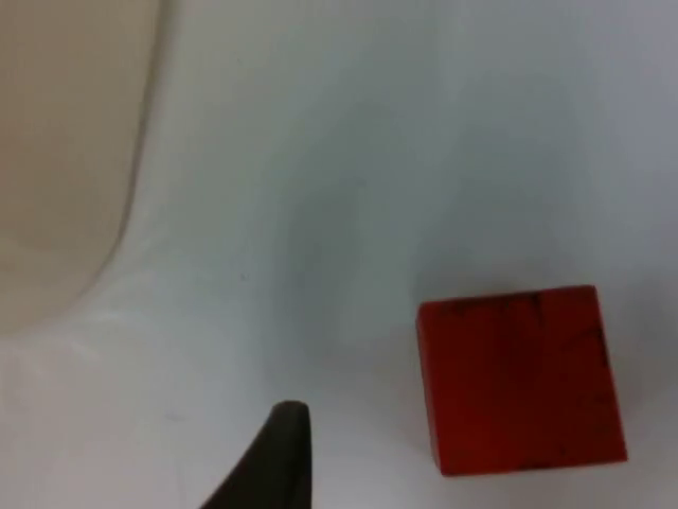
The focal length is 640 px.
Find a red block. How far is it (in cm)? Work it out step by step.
Pixel: (521, 398)
Opposite edges: (425, 392), (610, 372)
Span in the image = √((610 - 425)² + (392 - 372)²) = 186 px
Real span ≈ 4.9 cm
Depth = focal length · real span / span in the image = 640 · 4.9 / 186 = 16.9 cm
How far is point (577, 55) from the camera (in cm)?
25.1
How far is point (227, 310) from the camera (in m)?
0.24
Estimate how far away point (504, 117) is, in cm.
24.7
